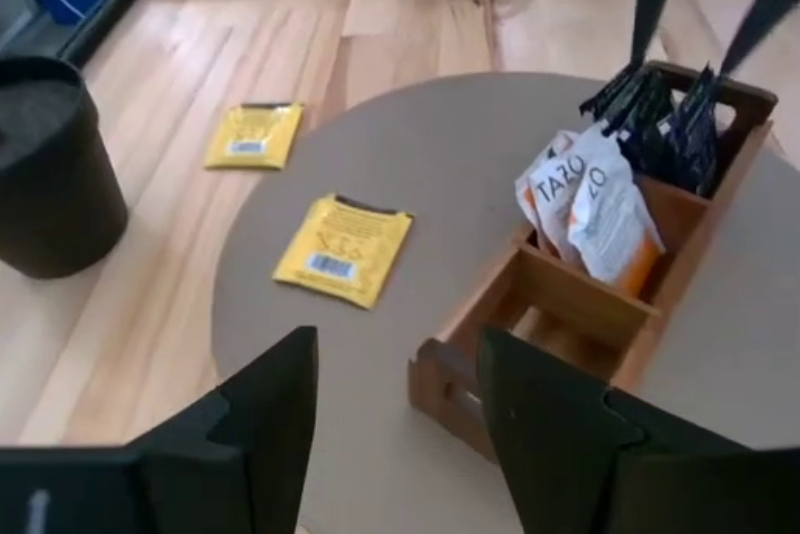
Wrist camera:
left/right shift for the wooden tray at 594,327 = 11 centimeters to the right
the yellow sachet at 338,260 left-right relation to gripper = left
the wooden tray approach-axis distance ahead of gripper = 12 centimeters
the yellow sachet at 338,260 offset from the gripper tips along pointing direction = 19 centimeters
